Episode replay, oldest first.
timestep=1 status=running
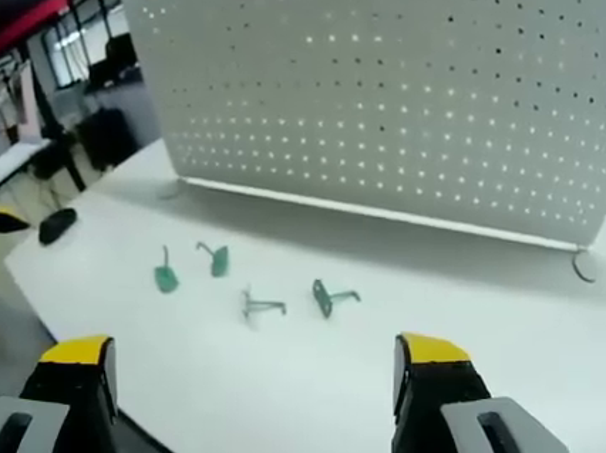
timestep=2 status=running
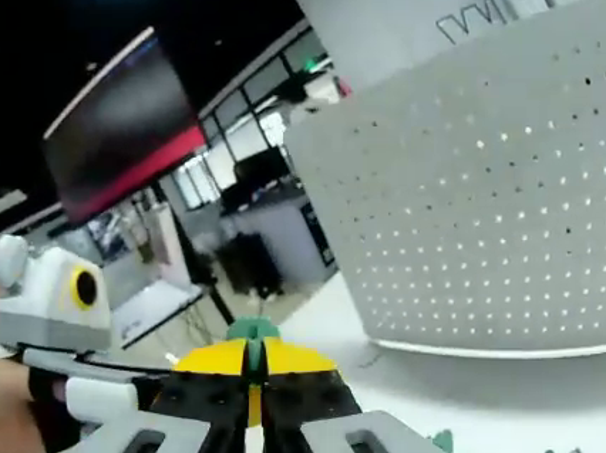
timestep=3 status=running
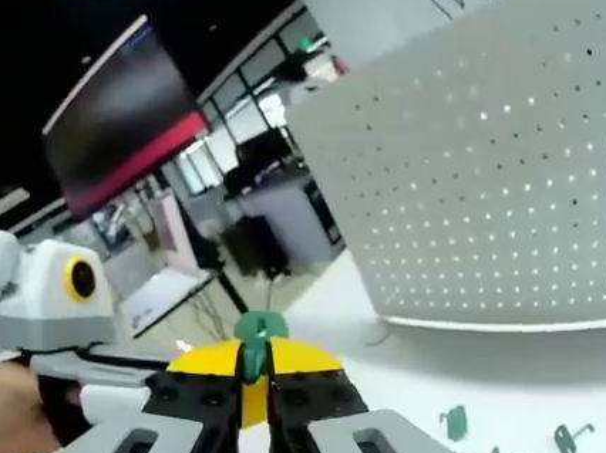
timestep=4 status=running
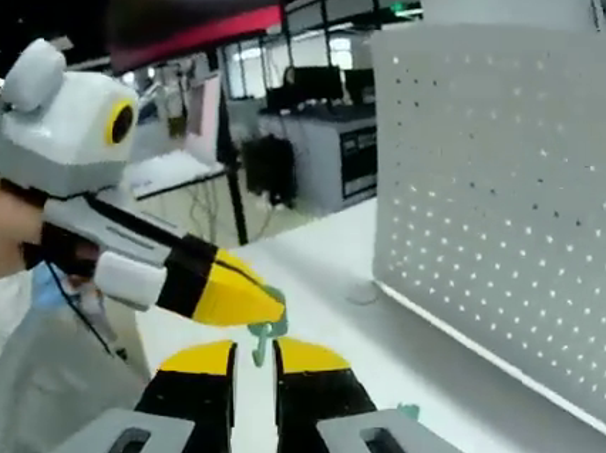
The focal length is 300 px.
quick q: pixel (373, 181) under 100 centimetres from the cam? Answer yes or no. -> no
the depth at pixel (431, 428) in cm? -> 24.9
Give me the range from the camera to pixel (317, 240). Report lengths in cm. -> 61.6
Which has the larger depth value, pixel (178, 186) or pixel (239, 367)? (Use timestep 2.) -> pixel (178, 186)
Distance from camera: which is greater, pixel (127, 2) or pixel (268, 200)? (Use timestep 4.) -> pixel (268, 200)
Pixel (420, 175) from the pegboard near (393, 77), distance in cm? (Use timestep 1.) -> 12.2
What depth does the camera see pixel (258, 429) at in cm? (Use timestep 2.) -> 37.9
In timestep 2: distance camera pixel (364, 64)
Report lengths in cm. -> 247.2
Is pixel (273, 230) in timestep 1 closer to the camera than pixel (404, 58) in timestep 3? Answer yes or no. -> no
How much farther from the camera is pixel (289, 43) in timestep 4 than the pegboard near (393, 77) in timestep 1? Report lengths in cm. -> 437.5
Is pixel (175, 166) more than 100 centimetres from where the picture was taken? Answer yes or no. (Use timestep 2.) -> no
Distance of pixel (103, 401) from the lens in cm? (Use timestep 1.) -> 6.8
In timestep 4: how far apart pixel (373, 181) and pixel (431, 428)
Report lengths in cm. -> 266.5
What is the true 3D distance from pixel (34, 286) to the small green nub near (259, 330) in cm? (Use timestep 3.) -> 12.0
